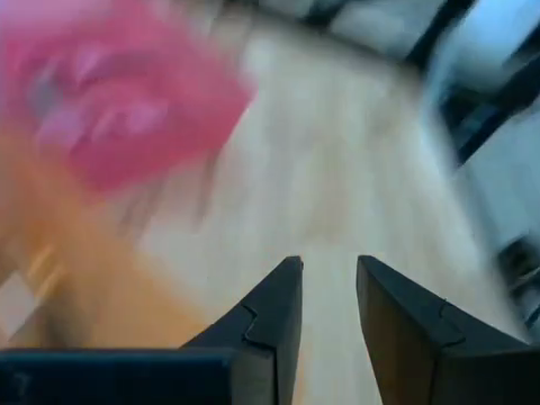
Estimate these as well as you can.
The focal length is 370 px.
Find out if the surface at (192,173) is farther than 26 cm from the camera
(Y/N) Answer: Y.
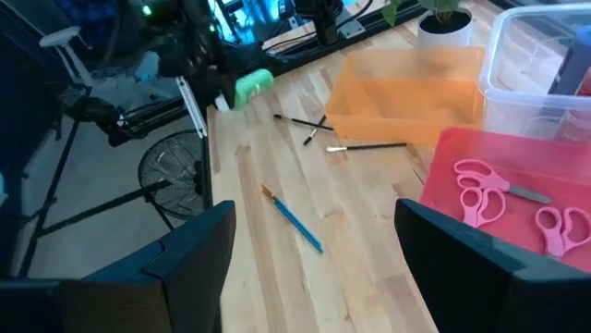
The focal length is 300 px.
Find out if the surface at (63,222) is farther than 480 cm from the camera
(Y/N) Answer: N.
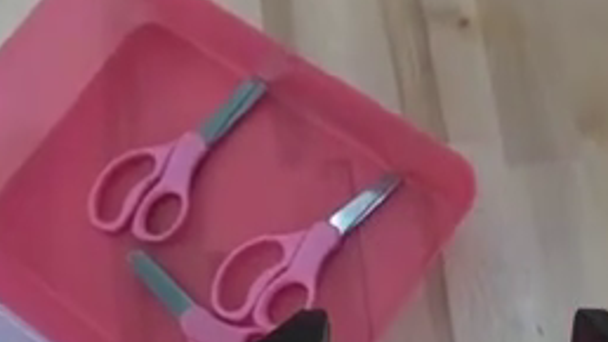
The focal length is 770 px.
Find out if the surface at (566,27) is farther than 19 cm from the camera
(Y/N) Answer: Y.
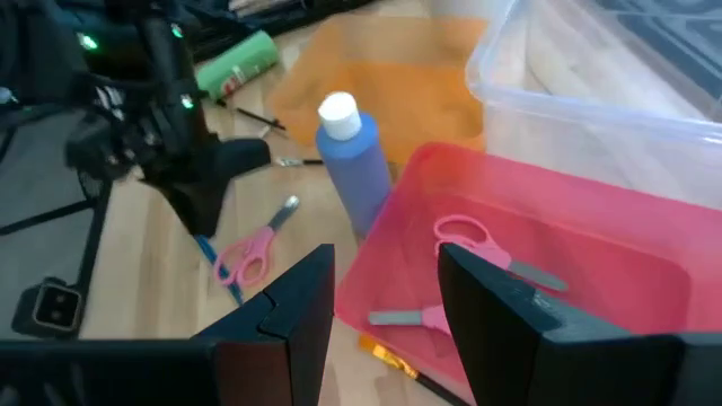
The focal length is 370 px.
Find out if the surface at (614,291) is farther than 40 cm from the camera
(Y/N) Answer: N.
